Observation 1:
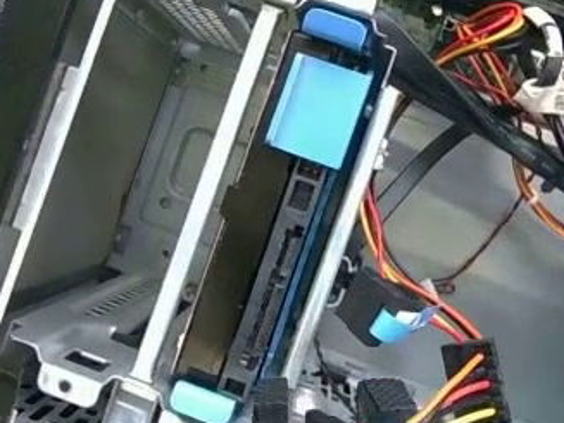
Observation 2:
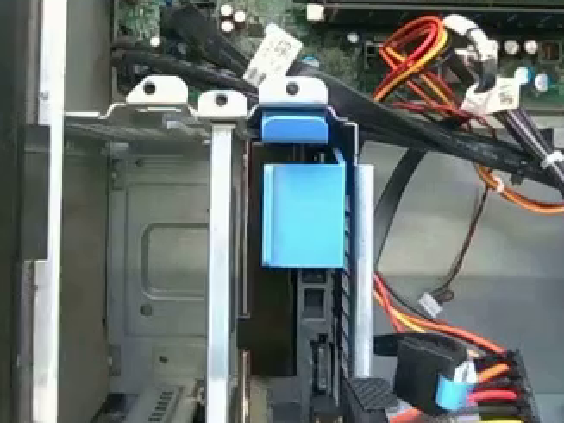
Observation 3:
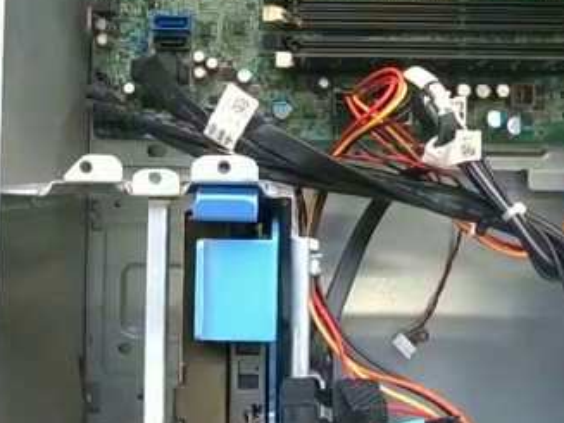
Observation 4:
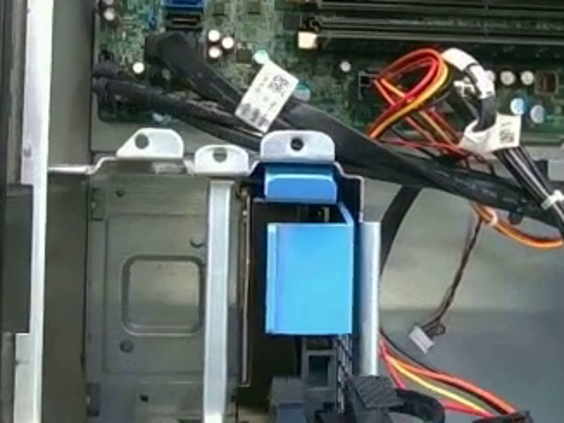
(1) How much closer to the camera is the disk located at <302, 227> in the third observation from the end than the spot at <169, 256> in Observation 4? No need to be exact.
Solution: 14 centimeters
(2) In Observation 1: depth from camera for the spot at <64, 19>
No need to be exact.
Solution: 17 centimeters
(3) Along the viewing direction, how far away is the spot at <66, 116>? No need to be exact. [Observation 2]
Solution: 17 centimeters
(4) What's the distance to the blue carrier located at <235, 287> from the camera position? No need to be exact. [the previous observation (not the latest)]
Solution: 18 centimeters
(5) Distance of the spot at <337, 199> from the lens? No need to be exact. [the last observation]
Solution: 17 centimeters
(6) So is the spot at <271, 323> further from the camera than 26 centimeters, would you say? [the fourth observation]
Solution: nope
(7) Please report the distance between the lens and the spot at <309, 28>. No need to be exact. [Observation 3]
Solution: 31 centimeters
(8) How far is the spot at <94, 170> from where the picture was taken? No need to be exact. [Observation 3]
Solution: 18 centimeters
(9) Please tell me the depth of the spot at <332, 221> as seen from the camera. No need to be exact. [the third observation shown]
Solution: 33 centimeters
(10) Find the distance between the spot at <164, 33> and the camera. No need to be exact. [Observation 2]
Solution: 29 centimeters
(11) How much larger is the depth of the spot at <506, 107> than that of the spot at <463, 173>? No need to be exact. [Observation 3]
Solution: 4 centimeters
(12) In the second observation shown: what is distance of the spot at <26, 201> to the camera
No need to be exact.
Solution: 16 centimeters
